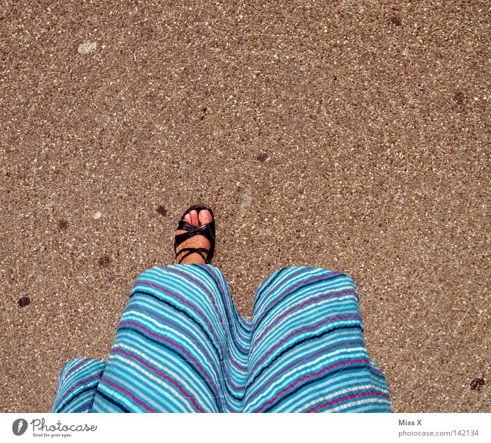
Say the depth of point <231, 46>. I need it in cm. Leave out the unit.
119.6
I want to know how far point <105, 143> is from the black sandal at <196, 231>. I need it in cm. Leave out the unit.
29.7
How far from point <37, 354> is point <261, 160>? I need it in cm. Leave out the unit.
65.8
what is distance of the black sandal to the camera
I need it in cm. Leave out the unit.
113.6
